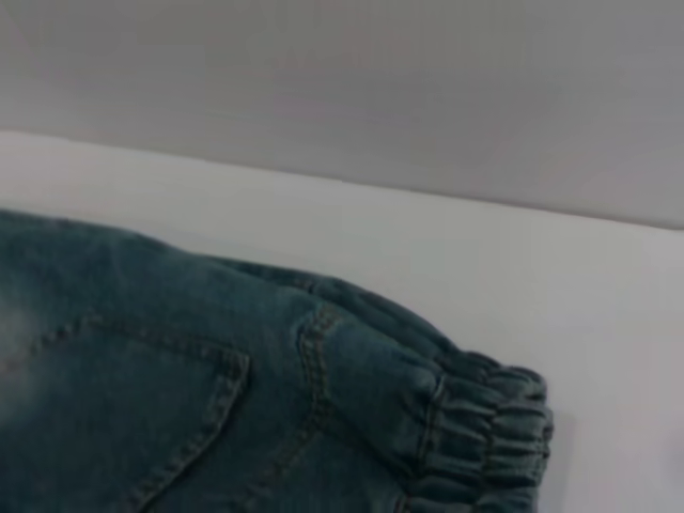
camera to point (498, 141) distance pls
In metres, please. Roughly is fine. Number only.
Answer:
0.33
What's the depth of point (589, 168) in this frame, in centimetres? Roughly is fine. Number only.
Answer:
32
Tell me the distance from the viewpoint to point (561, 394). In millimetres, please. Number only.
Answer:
291
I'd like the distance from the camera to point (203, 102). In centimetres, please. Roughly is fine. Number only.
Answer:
36
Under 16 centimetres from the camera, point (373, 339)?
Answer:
no
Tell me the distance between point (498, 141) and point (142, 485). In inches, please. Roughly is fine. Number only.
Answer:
9
